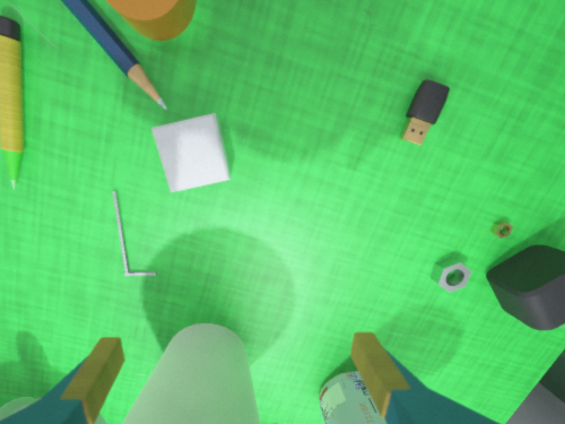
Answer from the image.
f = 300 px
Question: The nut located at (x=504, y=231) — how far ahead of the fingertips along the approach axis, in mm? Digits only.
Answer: 94

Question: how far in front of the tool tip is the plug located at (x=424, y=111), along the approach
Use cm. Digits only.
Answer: 9.1

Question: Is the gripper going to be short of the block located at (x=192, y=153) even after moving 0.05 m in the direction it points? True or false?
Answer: True

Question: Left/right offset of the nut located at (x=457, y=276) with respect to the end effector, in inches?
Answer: right: 5.9

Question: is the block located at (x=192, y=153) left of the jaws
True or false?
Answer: True

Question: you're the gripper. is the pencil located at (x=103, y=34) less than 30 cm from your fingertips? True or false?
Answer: True

